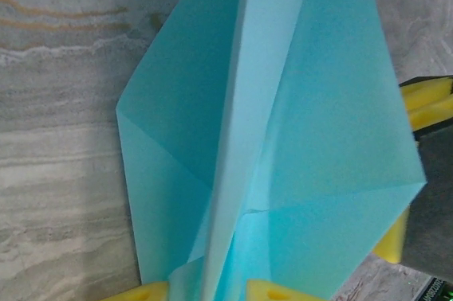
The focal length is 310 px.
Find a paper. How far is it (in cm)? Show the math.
Location: (271, 159)
Edges: (128, 191), (415, 149)
Apparent size = sqrt((415 - 128)^2 + (191 - 149)^2) = 290 px
Actual size: about 7.1 cm
Distance from the camera = focal length * actual size / apparent size = 310 * 7.1 / 290 = 7.6 cm
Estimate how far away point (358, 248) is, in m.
0.08
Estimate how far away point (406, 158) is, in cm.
7.5
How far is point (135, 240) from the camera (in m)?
0.09
